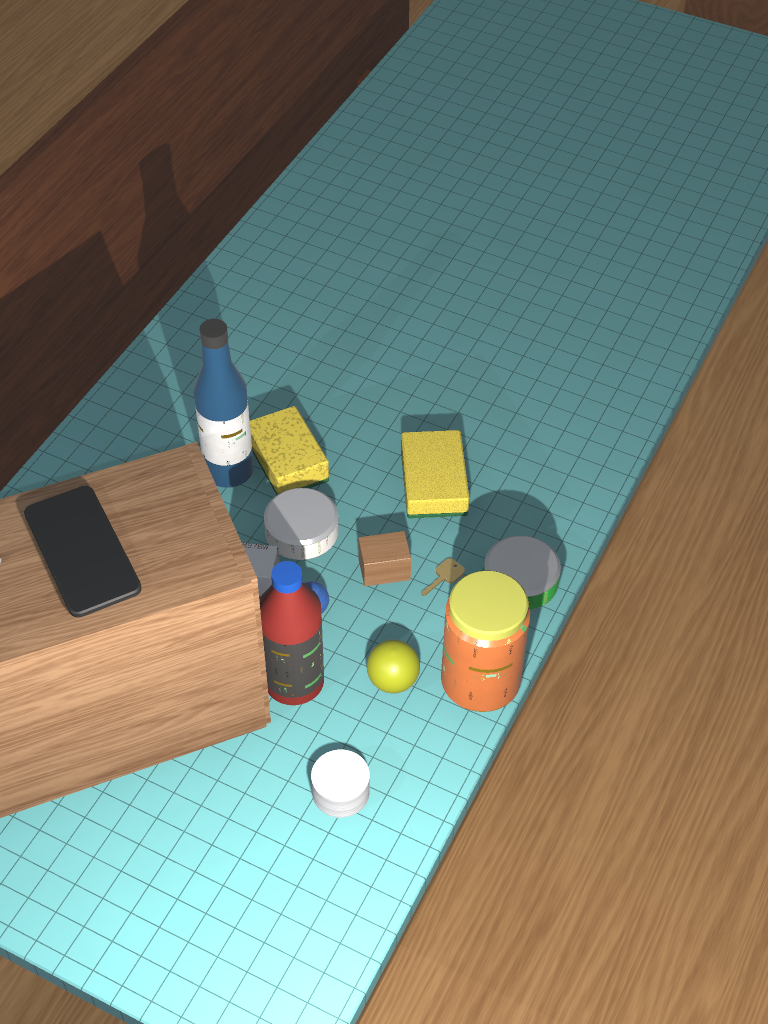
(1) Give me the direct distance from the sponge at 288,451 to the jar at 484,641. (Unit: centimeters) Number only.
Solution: 41
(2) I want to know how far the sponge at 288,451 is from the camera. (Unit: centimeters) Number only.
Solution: 176
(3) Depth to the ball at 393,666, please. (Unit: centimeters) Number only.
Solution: 155
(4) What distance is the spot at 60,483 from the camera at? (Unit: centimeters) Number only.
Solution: 144
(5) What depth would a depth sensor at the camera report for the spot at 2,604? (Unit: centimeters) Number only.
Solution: 135
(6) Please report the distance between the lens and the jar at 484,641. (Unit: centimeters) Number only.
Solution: 148
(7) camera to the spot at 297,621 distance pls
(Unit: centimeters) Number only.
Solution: 148
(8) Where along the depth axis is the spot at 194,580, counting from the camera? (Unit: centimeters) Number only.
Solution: 137
